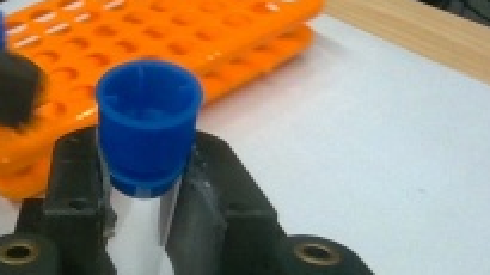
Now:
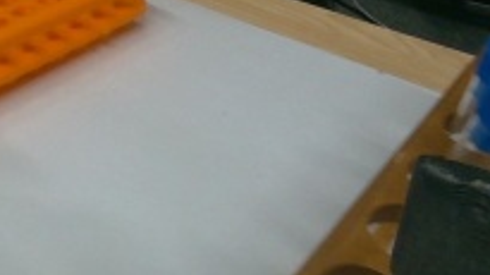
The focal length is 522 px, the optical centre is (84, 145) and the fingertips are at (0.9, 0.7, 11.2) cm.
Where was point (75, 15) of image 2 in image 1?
[239, 52]
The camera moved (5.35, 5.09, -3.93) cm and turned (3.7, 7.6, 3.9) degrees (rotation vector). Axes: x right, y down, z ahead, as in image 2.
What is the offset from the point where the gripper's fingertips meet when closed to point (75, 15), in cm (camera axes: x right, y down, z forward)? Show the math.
Match in image 1: (239, 52)
Lens distortion: small
Corrected for the turn = (239, 52) rotated by (-3.7, -7.6, -3.9) degrees = (160, 81)
Disparity in x = 160 − 75 = 85 px
Pixels from centre = 160 − 84 = 76 px
Depth = (focal length × move right − pixels from centre × move ahead) / disparity = (522 × 5.35 − 76 × (-3.93)) / 85 = (2792.7 − (-298.68)) / 85 = 3091.38 / 85 = 36.4 cm
Right of the camera = (x − centre x) × depth / focal length = (75 − 84) × 36.4 / 522 = -0.6 cm
Down from the camera = (y − centre y) × depth / focal length = (15 − 145) × 36.4 / 522 = -9.1 cm
Offset = (right, down, depth) − fingertips = (-0.6, -9.1, 36.4) − (0.9, 0.7, 11.2) = (-1.5, -9.8, 25.2) cm
Between the fingers? no
